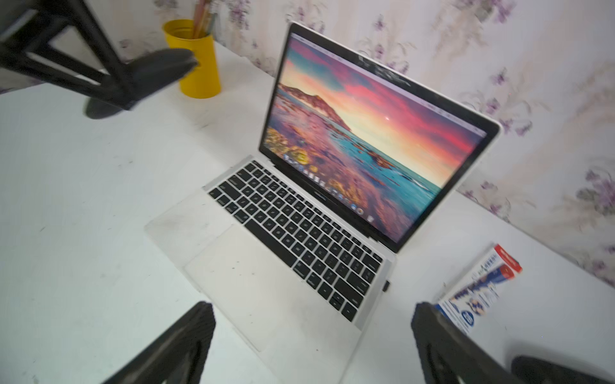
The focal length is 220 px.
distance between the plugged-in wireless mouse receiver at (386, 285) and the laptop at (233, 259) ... 22 centimetres
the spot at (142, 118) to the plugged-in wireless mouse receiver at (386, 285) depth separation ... 11 centimetres
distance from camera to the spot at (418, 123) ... 26 centimetres
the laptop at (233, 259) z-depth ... 29 centimetres
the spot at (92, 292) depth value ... 25 centimetres
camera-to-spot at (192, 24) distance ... 46 centimetres
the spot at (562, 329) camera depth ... 32 centimetres
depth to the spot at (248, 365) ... 24 centimetres
